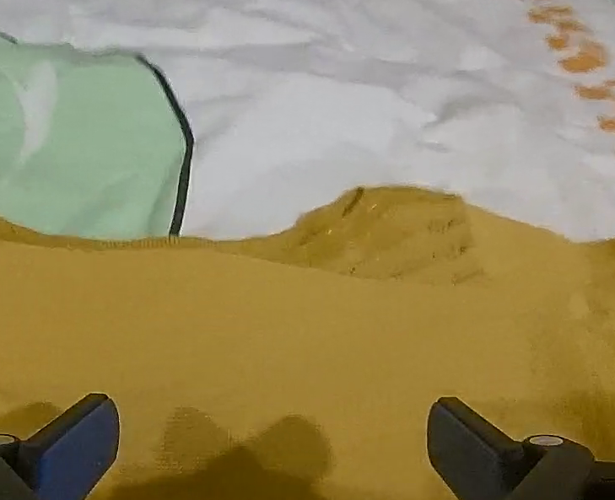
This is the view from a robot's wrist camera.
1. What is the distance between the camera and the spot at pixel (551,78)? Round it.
about 37 cm
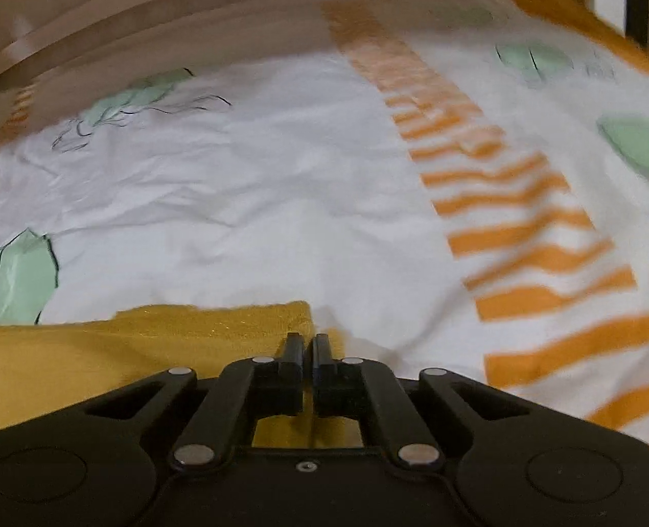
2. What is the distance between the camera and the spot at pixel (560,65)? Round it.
about 37 cm
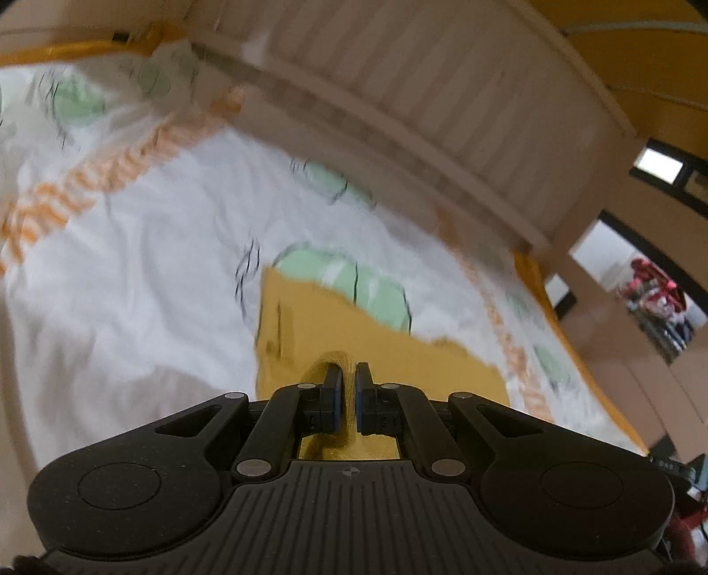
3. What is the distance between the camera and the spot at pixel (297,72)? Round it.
about 92 cm
